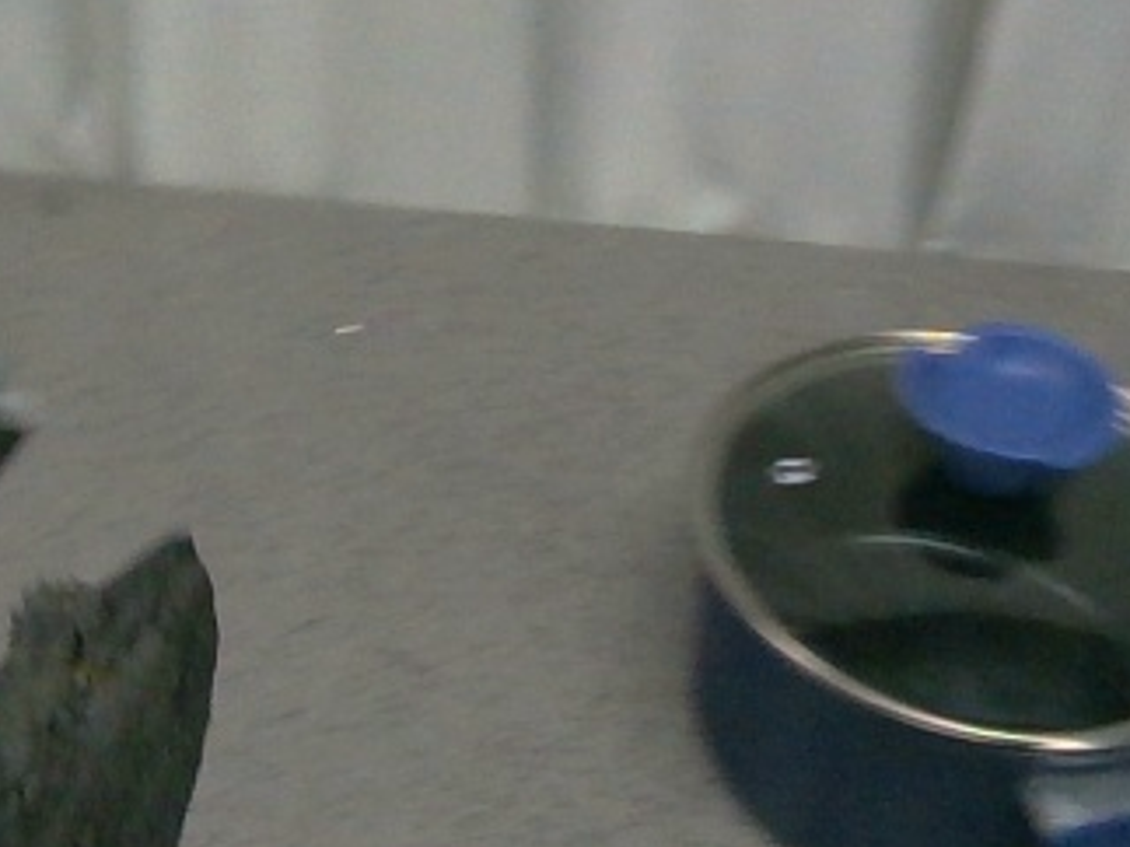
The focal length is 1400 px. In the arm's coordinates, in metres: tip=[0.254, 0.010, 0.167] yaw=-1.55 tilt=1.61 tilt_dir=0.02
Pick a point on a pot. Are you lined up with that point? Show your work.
Pot: at (984, 505)
Going straight down, the gripper lands: below the image
Offset right in the image ≈ 0.101 m
Offset up in the image ≈ 0.266 m
Image right, in the arm's axes = (cos(yaw), sin(yaw)) = (cos(-1.55), sin(-1.55)) = (0.021, -1.000)
Image up, in the arm's axes = (-sin(yaw), cos(yaw)) = (1.000, 0.021)
Move = offset right × image right + offset up × image up = 0.101 × (0.021, -1.000) + 0.266 × (1.000, 0.021) = (0.268, -0.095) m
New position = tip + move = (0.254, 0.010) + (0.268, -0.095) = (0.522, -0.085) m
Distance to move = √(0.268² + (-0.095)²) = 0.284 m
Lined up (within 0.02 m)? 0.284 ≥ 0.02, so no
